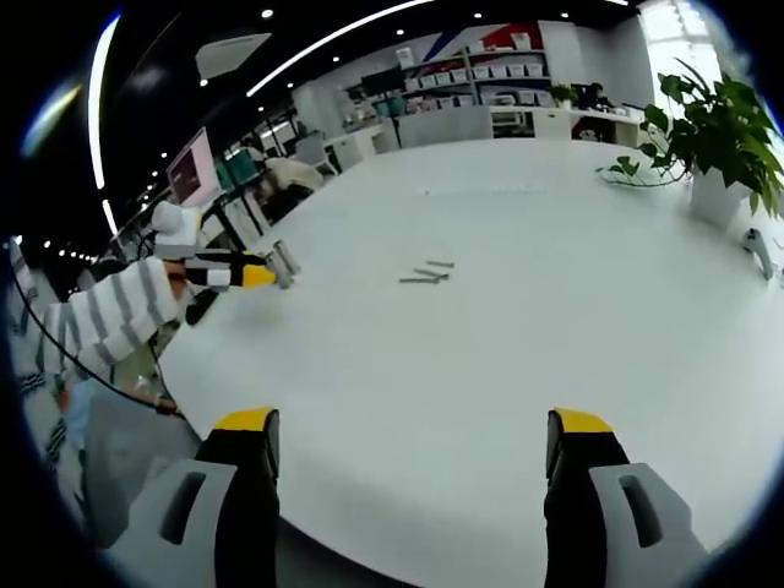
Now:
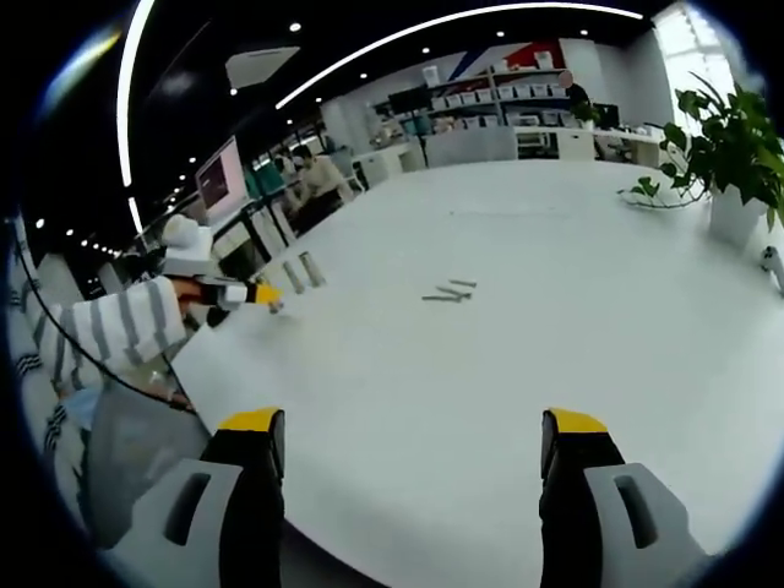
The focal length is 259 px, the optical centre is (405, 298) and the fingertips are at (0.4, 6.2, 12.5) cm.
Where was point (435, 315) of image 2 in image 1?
[414, 298]
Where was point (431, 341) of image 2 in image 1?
[412, 325]
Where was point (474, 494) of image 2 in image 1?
[472, 483]
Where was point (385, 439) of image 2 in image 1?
[376, 428]
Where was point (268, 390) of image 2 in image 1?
[257, 384]
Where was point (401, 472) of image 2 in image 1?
[395, 461]
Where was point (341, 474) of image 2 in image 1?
[336, 467]
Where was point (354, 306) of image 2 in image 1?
[333, 293]
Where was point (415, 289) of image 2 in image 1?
[393, 272]
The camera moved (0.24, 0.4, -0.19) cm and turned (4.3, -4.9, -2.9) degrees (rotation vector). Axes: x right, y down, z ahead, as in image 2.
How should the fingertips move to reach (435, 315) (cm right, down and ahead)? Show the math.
Same point in image 1: (414, 298)
Lens distortion: small
Corrected for the turn = (414, 298) rotated by (-4.3, 4.9, 2.9) degrees = (436, 319)
Parallax in y = 319 - 315 = 4 px, too small to triangulate
Estimated depth ~ 30.3 cm
Right of the camera = (x - centre x) * depth / focal length = (435 - 405) * 30.3 / 259 = 3.5 cm
Down from the camera = (y - centre y) * depth / focal length = (315 - 298) * 30.3 / 259 = 2.0 cm
From the fingertips = (right, down, depth) - fingertips = (3.5, 2.0, 30.3) - (0.4, 6.2, 12.5) = (3.1, -4.2, 17.8) cm
Is that point where the fingertips would close? no
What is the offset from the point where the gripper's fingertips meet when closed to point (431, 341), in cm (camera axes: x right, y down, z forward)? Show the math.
Same point in image 1: (412, 325)
Lens distortion: small
Corrected for the turn = (412, 325) rotated by (-4.3, 4.9, 2.9) degrees = (433, 346)
Parallax in y = 346 - 341 = 5 px, too small to triangulate
Estimated depth ~ 27.2 cm
Right of the camera = (x - centre x) * depth / focal length = (431 - 405) * 27.2 / 259 = 2.7 cm
Down from the camera = (y - centre y) * depth / focal length = (341 - 298) * 27.2 / 259 = 4.5 cm
From the fingertips = (right, down, depth) - fingertips = (2.7, 4.5, 27.2) - (0.4, 6.2, 12.5) = (2.3, -1.7, 14.7) cm
Is that point where the fingertips would close? no
